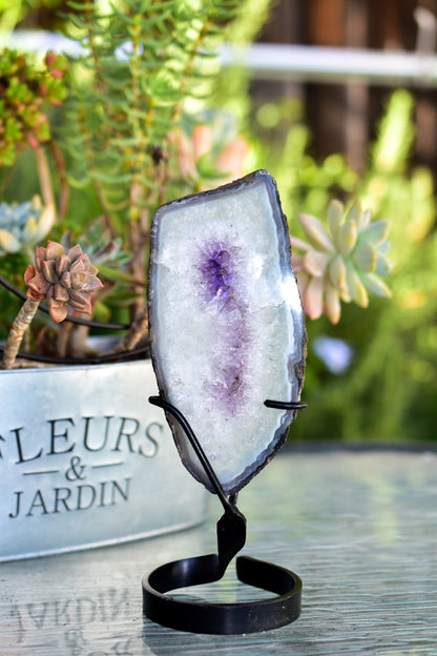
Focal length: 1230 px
Not the length, the width: how wide is the amethyst slice near <228, 325>?
7.8 centimetres
What's the overall length of the amethyst slice near <228, 325>?
15.8 centimetres
How wide should I open the fingers to get around the black metal display stand near <219, 567>?
8.0 centimetres
Grasp planning: width of the pink succulent rosette near <62, 280>?
4.3 centimetres
